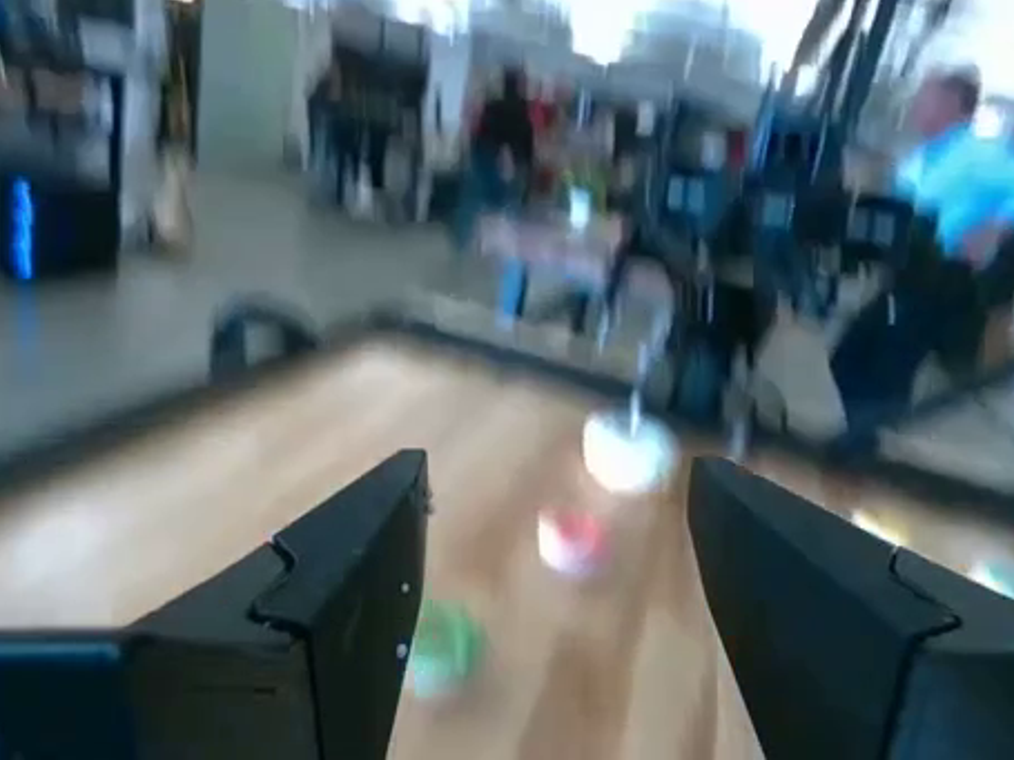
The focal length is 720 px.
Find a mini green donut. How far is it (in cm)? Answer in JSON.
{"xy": [446, 649], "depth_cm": 34.5}
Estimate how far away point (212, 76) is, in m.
4.250
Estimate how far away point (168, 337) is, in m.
3.098
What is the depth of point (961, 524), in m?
0.669
